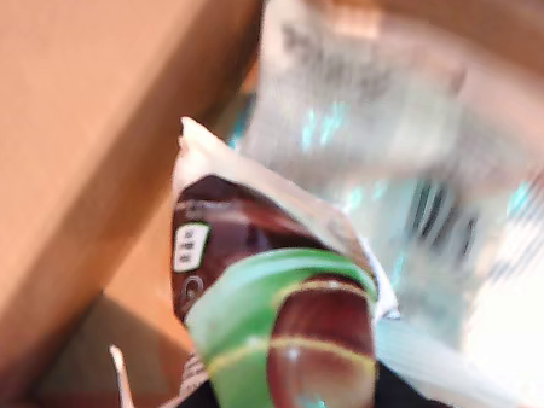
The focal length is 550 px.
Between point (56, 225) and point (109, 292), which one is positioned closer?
point (56, 225)

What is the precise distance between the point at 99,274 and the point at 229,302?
0.125 m

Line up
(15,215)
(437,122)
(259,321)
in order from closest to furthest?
(259,321), (15,215), (437,122)

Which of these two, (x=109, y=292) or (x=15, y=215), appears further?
(x=109, y=292)

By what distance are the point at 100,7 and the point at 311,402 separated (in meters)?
0.135

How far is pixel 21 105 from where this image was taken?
0.538 ft

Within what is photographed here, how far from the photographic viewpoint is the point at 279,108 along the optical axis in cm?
18.6

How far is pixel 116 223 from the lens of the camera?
0.196 metres

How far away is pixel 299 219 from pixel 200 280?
0.85 inches

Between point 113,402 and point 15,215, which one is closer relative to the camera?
point 15,215

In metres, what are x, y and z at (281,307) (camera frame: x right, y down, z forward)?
(0.002, 0.017, 0.090)

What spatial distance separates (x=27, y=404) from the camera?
208mm

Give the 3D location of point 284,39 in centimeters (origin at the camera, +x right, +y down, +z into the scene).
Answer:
(0.4, -5.6, 19.0)

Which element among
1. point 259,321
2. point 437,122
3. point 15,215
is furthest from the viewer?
point 437,122

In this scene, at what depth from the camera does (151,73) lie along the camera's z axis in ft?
0.548

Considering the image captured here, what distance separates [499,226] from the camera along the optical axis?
0.667 feet

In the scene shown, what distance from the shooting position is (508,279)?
203mm

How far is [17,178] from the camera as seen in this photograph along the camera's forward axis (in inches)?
6.35

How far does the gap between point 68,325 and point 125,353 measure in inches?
0.99

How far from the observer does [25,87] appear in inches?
6.50

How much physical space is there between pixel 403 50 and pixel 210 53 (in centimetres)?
6.7

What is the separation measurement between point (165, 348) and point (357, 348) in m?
0.146

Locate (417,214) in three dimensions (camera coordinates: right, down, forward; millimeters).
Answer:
(52, 4, 196)
